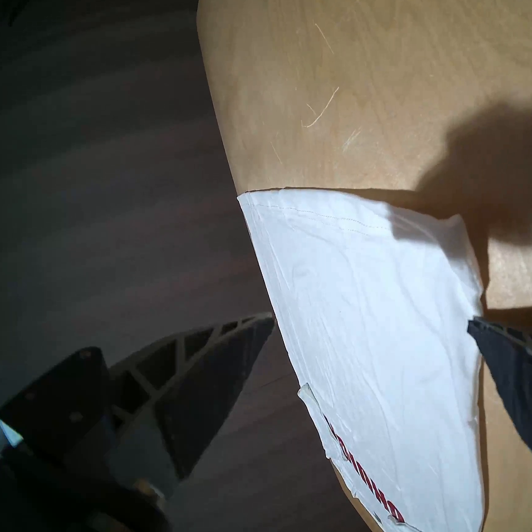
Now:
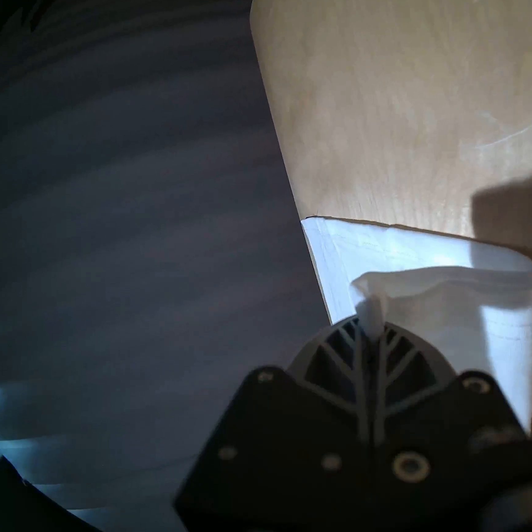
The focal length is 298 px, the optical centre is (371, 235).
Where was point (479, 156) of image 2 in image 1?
[313, 132]
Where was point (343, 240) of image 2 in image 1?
[262, 208]
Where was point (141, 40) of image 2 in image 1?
[104, 32]
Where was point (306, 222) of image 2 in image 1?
[240, 198]
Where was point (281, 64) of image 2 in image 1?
[217, 62]
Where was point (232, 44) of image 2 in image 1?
[188, 36]
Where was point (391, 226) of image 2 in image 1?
[285, 190]
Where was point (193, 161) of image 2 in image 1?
[146, 147]
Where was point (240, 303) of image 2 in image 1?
[192, 284]
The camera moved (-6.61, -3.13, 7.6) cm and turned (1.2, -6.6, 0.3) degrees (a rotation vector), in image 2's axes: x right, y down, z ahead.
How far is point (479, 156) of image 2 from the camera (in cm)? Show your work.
In image 1: (313, 132)
Lens distortion: small
Without the rotation = (313, 132) rotated by (-1.2, 6.6, -0.3) degrees = (348, 141)
Shift in x = 348 - 479 = -131 px
Pixels from centre = 348 - 371 = -23 px
Depth = (focal length × move right - pixels from centre × move ahead) / shift = (298 × (-6.61) - (-23) × 7.6) / (-131) = (-1969.78 - (-174.8)) / (-131) = -1794.98 / (-131) = 13.7 cm
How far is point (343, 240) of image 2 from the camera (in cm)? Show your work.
In image 1: (262, 208)
Lens distortion: small
Without the rotation = (262, 208) rotated by (-1.2, 6.6, -0.3) degrees = (300, 216)
Shift in x = 300 - 343 = -43 px
Pixels from centre = 300 - 371 = -71 px
Depth = (focal length × move right - pixels from centre × move ahead) / shift = (298 × (-6.61) - (-71) × 7.6) / (-43) = (-1969.78 - (-539.6)) / (-43) = -1430.18 / (-43) = 33.3 cm
